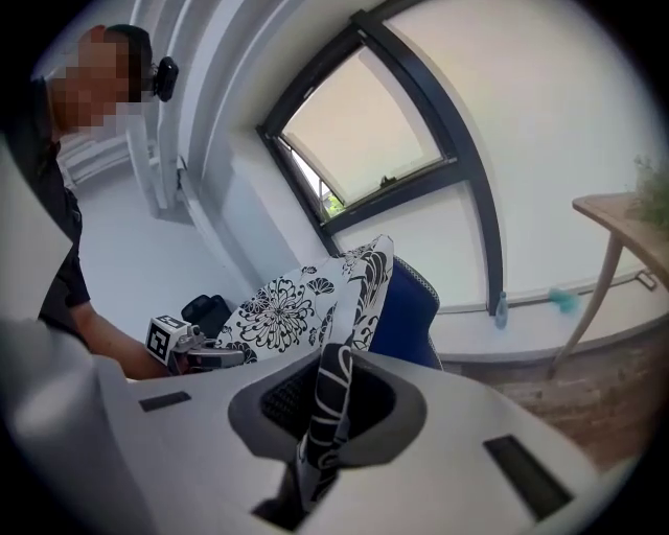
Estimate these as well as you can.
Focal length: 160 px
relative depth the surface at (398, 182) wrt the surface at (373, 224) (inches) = -6.9
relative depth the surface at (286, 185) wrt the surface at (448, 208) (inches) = 15.2
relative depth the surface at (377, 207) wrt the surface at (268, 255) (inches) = -12.2
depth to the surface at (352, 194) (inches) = 31.7
